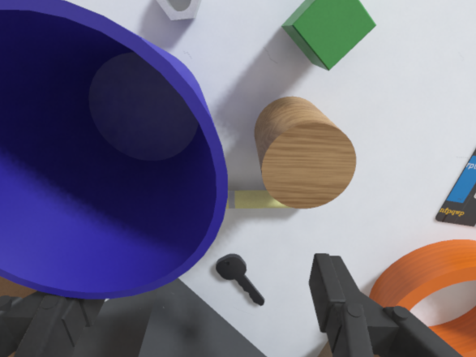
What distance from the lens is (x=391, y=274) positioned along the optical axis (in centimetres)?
19.2

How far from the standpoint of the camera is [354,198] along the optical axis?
0.564ft

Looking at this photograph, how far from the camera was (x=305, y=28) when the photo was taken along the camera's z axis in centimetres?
10.7

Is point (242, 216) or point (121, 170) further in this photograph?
point (242, 216)

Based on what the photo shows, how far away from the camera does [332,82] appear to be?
0.466 feet

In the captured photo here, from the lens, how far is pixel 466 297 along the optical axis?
0.212 metres

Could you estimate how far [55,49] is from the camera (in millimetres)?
95

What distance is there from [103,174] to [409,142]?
157 millimetres

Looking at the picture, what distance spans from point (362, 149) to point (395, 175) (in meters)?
0.028

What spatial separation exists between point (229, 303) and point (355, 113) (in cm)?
15.3

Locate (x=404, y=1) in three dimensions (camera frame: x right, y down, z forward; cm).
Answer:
(7.2, -7.7, 12.7)

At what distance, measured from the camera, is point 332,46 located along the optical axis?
0.360ft

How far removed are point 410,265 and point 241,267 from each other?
109mm

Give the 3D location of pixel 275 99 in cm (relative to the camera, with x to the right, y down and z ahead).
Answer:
(1.9, -3.9, 14.6)

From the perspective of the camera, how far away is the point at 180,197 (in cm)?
11.8

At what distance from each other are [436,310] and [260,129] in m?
0.206

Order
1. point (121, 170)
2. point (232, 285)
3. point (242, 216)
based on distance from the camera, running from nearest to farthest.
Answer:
point (121, 170) < point (242, 216) < point (232, 285)

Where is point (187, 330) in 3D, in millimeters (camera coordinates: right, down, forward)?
(-31, 93, 177)

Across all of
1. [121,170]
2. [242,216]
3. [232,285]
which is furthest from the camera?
[232,285]

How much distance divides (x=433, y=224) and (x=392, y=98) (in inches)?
3.58

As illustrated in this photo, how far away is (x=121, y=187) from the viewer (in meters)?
0.135
